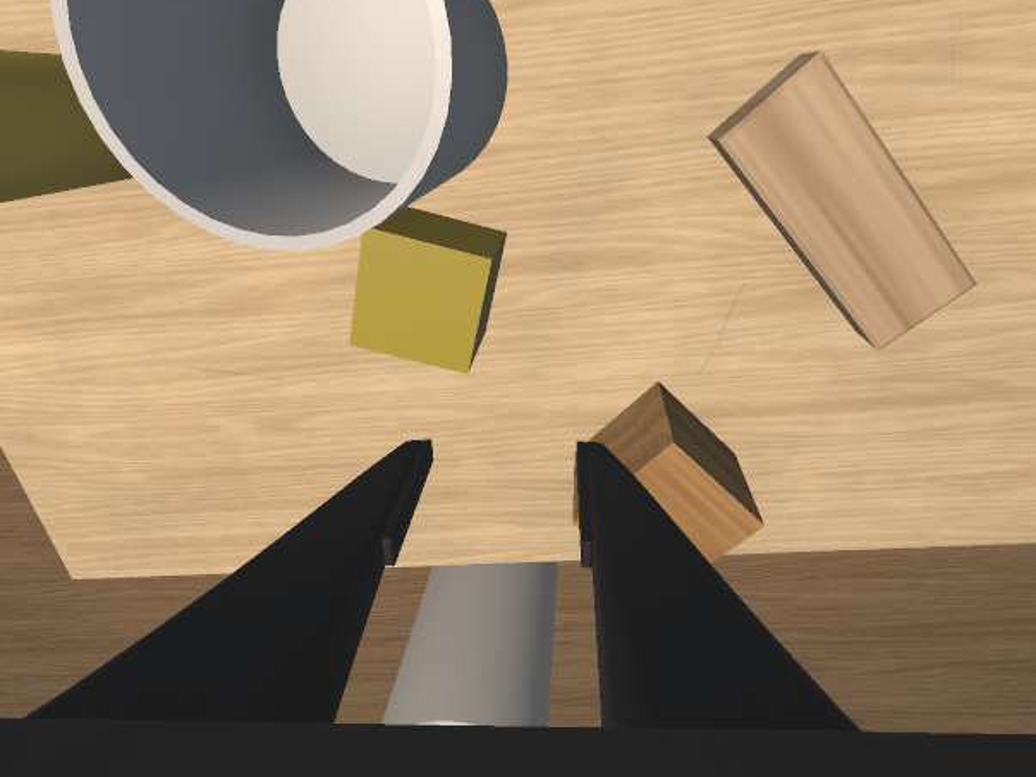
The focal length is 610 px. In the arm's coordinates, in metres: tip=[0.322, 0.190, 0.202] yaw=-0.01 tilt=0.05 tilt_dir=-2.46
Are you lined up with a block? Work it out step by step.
Block: pixel (426, 287)
Spot straight below the gripper: (542, 286)
Offset right in the picture: about -0.031 m
Offset up in the picture: about 0.010 m
Picture right, in the arm's axes = (cos(yaw), sin(yaw)) = (cos(-0.01), sin(-0.01)) = (1.000, -0.010)
Picture up, in the arm's axes = (-sin(yaw), cos(yaw)) = (0.010, 1.000)
Move = offset right * picture right + offset up * picture up = -0.031 * (1.000, -0.010) + 0.010 * (0.010, 1.000) = (-0.031, 0.010) m
New position = tip + move = (0.322, 0.190) + (-0.031, 0.010) = (0.291, 0.200) m
Distance to move = sqrt((-0.031)^2 + 0.010^2) = 0.033 m
Lined up (within 0.02 m)? 0.033 >= 0.02, so no
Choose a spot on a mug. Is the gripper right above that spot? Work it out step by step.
Mug: pixel (286, 85)
Spot straight below the gripper: (542, 286)
Offset right in the picture: about -0.080 m
Offset up in the picture: about 0.064 m
Picture right, in the arm's axes = (cos(yaw), sin(yaw)) = (cos(-0.01), sin(-0.01)) = (1.000, -0.010)
Picture up, in the arm's axes = (-sin(yaw), cos(yaw)) = (0.010, 1.000)
Move = offset right * picture right + offset up * picture up = -0.080 * (1.000, -0.010) + 0.064 * (0.010, 1.000) = (-0.079, 0.065) m
New position = tip + move = (0.322, 0.190) + (-0.079, 0.065) = (0.243, 0.255) m
Distance to move = sqrt((-0.079)^2 + 0.065^2) = 0.102 m
Lined up (within 0.02 m)? 0.102 >= 0.02, so no
